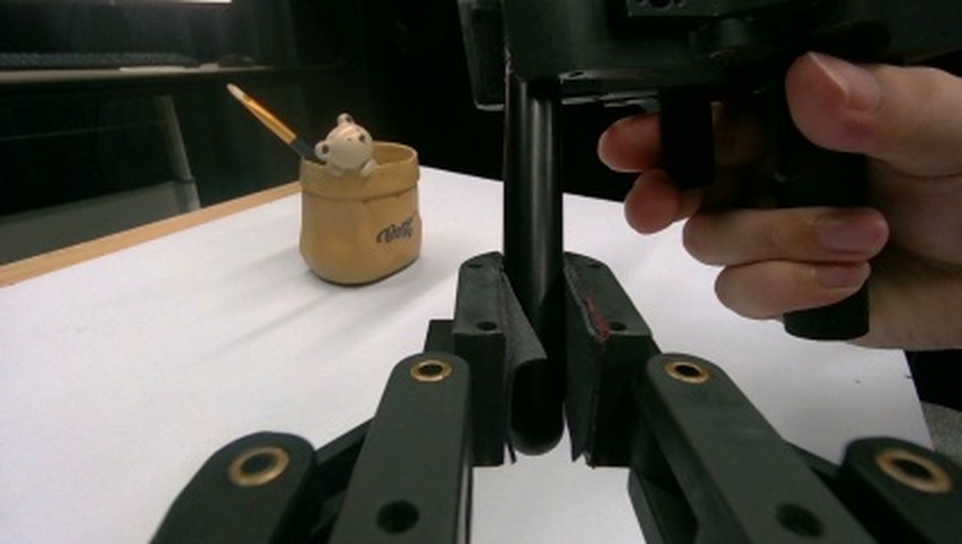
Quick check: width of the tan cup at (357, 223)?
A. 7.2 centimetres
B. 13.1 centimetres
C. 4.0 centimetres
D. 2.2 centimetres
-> A
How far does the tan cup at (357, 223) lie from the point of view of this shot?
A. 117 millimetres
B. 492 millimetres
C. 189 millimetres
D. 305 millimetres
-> D
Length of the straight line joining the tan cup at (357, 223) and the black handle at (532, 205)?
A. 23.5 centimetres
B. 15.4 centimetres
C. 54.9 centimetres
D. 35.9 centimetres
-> A
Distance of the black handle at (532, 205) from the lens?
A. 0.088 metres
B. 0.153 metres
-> A
